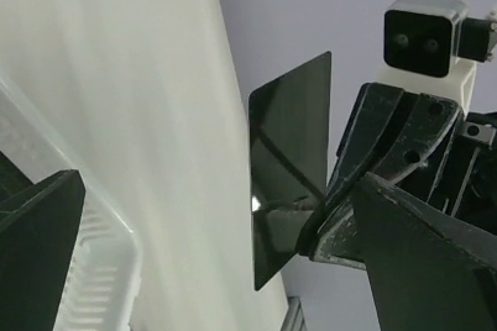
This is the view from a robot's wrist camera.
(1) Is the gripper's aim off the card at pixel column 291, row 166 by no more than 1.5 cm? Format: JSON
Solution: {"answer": false}
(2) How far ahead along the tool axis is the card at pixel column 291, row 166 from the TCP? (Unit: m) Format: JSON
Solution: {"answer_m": 0.024}
